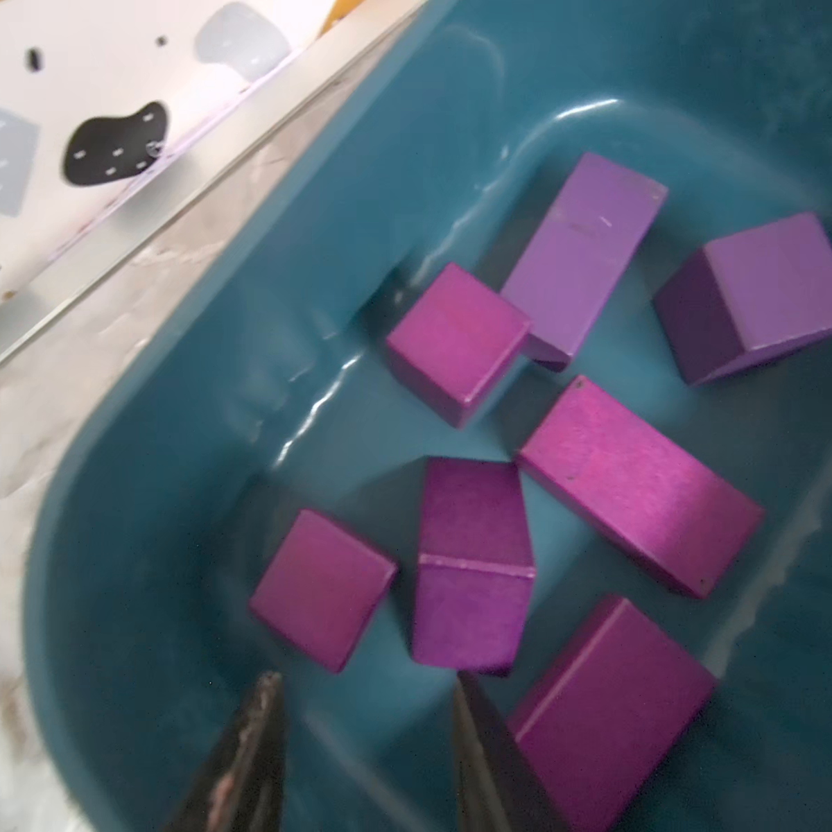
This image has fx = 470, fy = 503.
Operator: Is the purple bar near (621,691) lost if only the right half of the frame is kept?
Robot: no
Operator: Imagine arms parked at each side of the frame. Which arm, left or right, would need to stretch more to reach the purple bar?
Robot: left
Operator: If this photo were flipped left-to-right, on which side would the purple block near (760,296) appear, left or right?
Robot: left
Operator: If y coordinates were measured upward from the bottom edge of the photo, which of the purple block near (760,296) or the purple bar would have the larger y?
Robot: the purple block
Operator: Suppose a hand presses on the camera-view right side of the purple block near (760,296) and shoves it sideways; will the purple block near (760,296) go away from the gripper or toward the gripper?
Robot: toward the gripper
